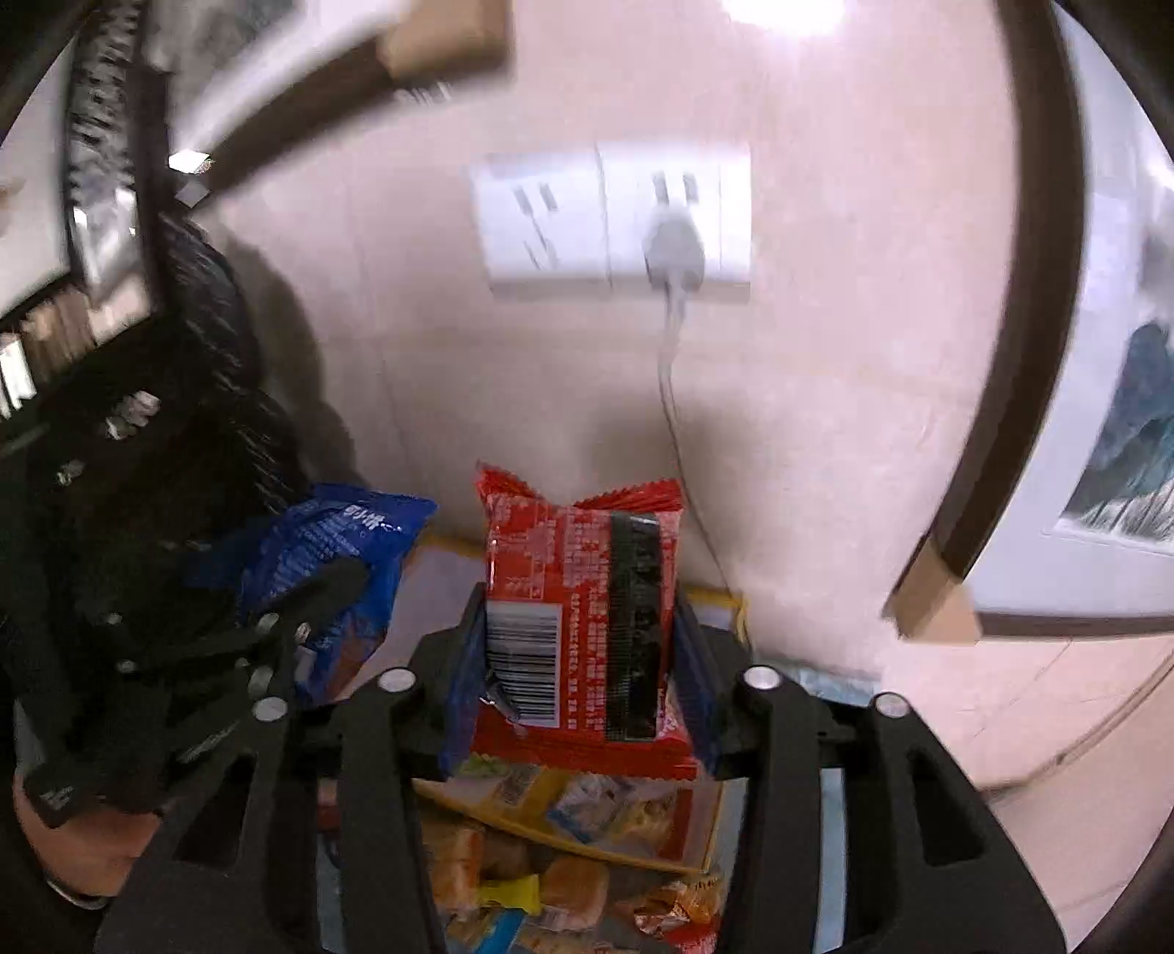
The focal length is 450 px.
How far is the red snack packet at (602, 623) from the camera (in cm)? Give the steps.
True span: about 4.3 cm
Edges: (487, 614), (670, 629)
Apparent span = sqrt((670 - 487)^2 + (629 - 614)^2) = 184 px
Depth = focal length * true span / apparent span = 450 * 4.3 / 184 = 10.5 cm
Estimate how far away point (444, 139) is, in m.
0.23
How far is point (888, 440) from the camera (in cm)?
25.5
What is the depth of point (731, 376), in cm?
27.4
